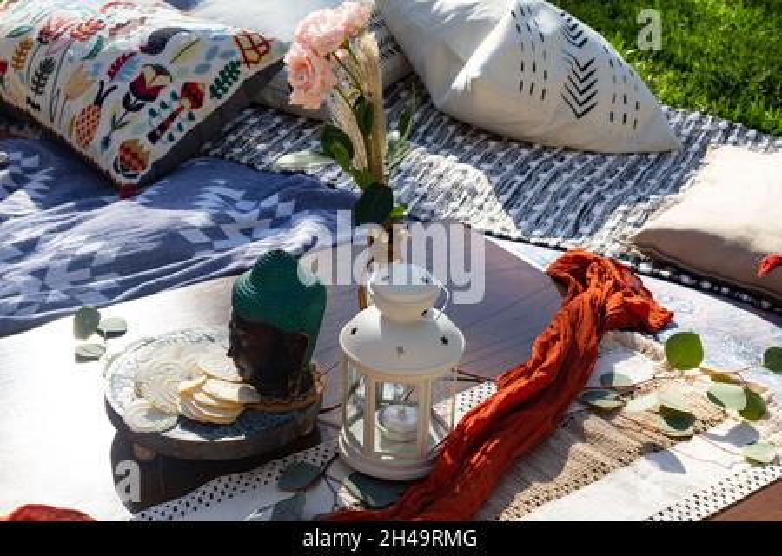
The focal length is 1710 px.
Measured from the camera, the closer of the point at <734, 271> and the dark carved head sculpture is the dark carved head sculpture.
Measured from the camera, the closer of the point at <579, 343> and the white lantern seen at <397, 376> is the white lantern seen at <397, 376>.
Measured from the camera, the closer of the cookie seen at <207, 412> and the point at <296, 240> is the cookie seen at <207, 412>.
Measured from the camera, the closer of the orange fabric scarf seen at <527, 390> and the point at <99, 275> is the orange fabric scarf seen at <527, 390>.
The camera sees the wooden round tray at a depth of 1.76 m.
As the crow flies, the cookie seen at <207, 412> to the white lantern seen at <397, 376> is 0.21 m.
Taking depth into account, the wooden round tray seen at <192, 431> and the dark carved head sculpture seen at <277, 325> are 0.14 m apart.
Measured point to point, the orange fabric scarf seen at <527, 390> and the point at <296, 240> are 0.61 m apart.
